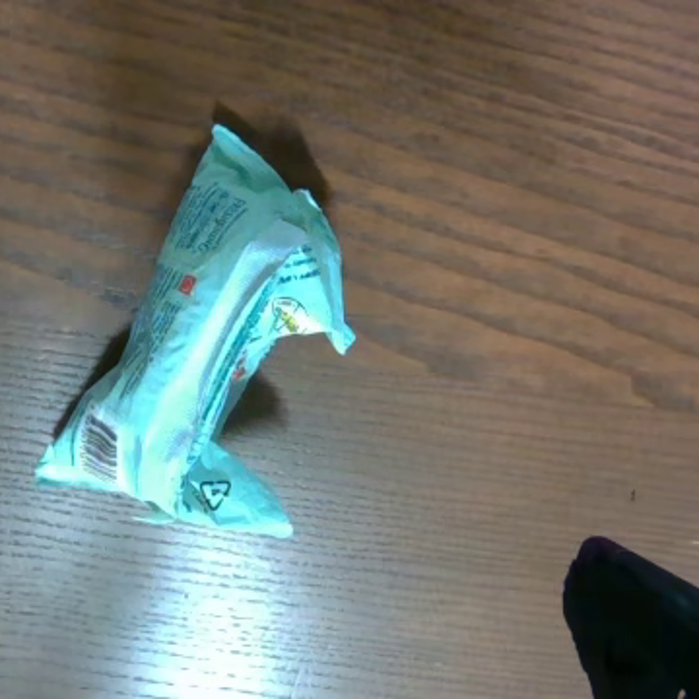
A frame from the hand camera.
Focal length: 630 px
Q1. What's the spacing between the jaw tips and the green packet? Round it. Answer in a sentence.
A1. The green packet sits 9 cm from the gripper's fingertips.

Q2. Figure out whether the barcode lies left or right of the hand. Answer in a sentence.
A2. The barcode is positioned to the gripper's left.

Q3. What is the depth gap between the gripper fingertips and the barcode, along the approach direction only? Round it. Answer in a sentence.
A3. The fingertips would draw even with the barcode after a forward move of 8 cm.

